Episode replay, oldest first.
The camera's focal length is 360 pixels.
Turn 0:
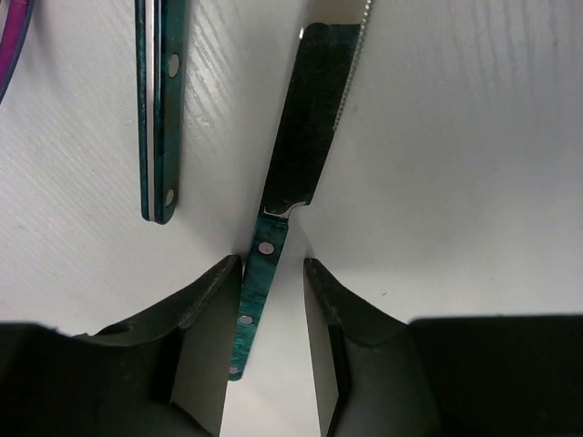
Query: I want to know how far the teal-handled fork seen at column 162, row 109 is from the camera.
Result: About 103 mm.
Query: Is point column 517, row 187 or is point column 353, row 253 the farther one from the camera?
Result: Point column 353, row 253.
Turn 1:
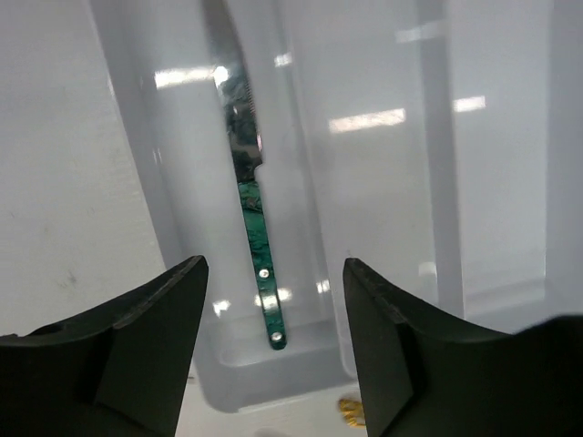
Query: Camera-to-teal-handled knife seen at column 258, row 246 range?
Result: About 219 mm.
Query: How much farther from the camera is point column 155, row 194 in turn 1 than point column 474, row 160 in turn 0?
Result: 97 mm.
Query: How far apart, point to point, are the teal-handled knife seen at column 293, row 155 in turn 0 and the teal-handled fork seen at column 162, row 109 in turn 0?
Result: About 42 mm.
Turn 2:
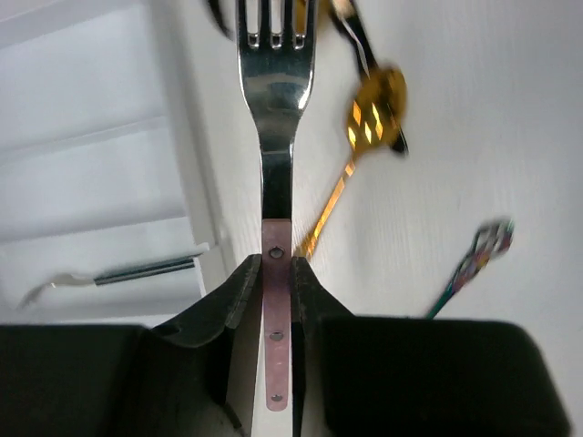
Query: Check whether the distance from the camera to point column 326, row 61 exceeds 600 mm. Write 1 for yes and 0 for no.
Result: 0
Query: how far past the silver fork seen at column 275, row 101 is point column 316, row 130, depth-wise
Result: About 156 mm.
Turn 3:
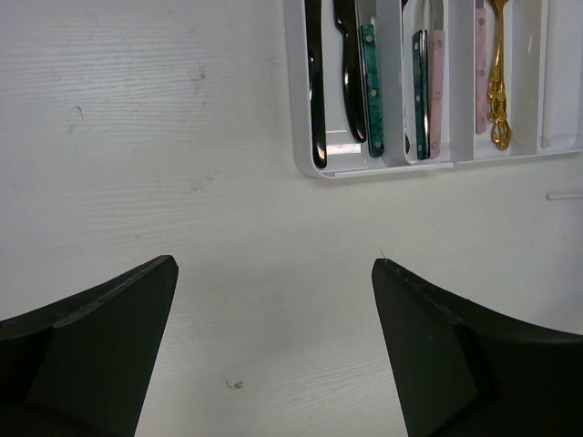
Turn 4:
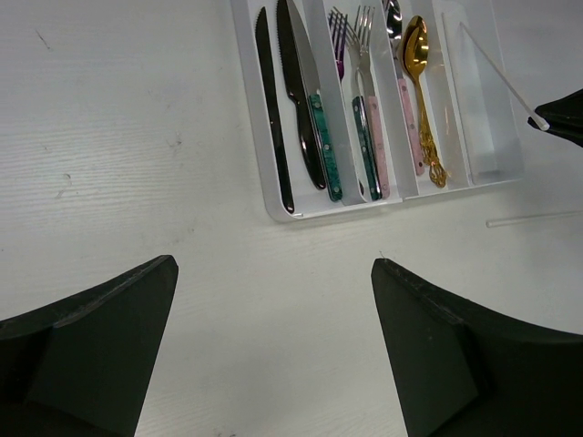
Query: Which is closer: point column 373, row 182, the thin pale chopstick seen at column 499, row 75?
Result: Point column 373, row 182.
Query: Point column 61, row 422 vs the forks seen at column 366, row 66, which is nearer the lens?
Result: Point column 61, row 422.
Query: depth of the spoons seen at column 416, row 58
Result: About 421 mm.
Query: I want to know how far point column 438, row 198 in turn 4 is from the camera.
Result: About 439 mm.
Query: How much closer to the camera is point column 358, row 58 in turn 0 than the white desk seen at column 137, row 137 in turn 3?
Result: 178 mm.
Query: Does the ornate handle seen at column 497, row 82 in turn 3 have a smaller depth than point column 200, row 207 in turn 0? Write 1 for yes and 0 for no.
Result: 0
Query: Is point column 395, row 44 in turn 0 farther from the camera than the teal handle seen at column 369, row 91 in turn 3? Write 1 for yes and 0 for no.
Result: 0
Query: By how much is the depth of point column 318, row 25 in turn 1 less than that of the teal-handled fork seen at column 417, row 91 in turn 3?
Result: 140 mm.
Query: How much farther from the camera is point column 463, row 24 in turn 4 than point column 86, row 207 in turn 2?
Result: 139 mm.
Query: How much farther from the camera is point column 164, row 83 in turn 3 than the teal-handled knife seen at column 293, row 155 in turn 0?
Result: 159 mm.
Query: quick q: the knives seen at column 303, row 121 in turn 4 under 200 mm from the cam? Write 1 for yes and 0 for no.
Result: 0
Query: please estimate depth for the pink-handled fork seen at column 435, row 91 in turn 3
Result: About 330 mm.
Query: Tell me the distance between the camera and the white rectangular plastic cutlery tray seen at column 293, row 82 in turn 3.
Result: About 301 mm.
